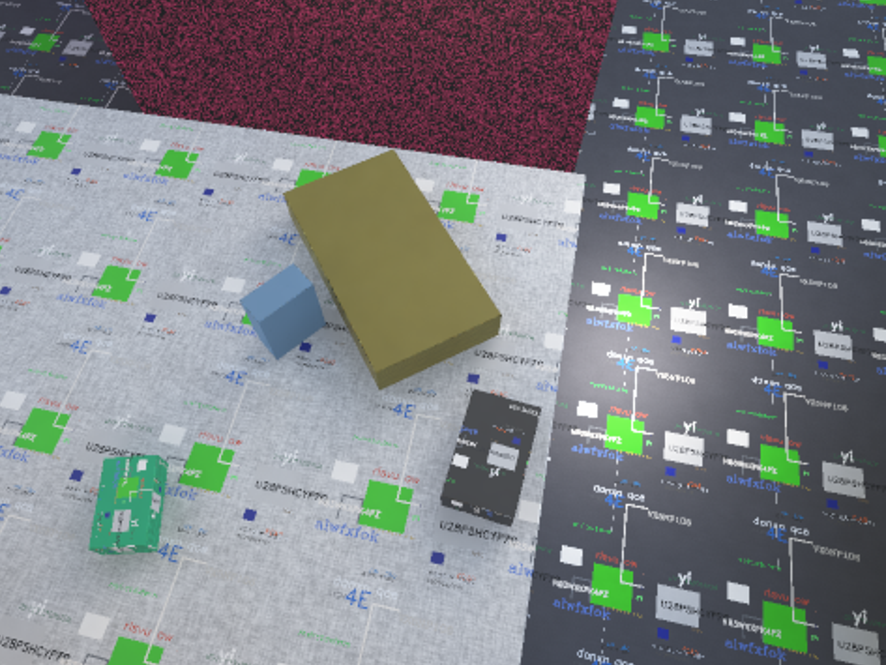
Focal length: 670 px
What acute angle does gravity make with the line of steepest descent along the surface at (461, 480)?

90°

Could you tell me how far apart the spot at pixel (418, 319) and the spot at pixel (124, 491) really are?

32.9 centimetres

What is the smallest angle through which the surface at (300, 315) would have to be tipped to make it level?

90°

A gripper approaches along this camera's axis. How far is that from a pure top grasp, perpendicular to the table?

28°

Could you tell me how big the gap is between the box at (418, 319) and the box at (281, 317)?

1.9 centimetres

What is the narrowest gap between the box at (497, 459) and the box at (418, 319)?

5.5 centimetres

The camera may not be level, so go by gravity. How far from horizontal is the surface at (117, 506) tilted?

0°

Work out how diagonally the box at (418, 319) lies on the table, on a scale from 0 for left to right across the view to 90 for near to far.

62°

